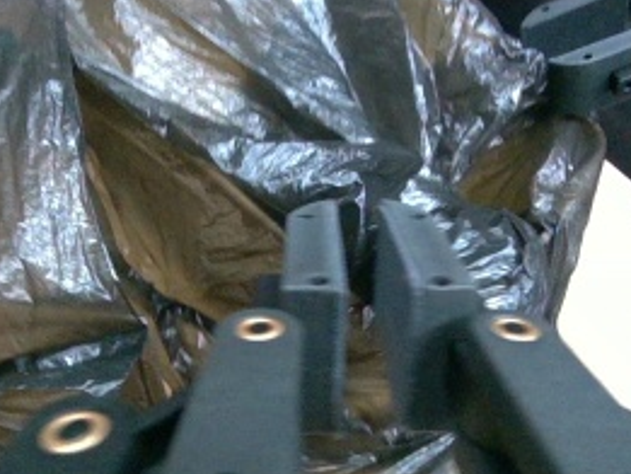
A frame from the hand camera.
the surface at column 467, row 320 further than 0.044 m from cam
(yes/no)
yes

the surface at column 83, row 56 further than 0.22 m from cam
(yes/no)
no

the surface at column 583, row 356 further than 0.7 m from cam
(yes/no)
no

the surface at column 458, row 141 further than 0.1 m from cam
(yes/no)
yes

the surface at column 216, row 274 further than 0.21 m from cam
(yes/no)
no

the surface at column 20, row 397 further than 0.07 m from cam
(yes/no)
yes

